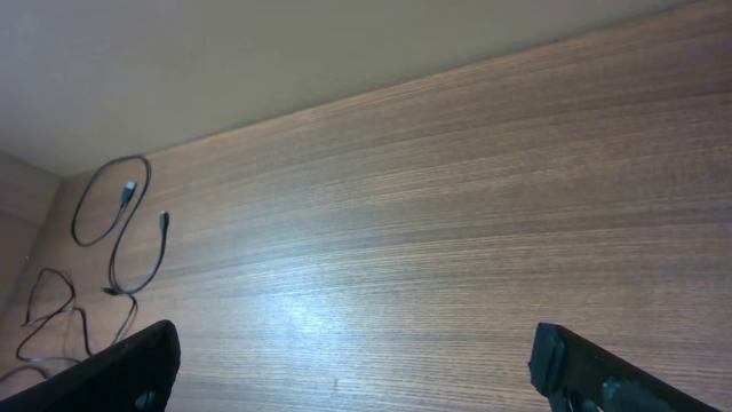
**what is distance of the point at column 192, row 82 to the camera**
About 532 mm

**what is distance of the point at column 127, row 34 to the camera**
About 459 mm

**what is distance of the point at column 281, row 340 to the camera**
About 427 mm

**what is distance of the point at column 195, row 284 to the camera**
About 521 mm

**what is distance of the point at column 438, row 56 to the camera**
About 467 mm

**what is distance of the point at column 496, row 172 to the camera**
About 399 mm

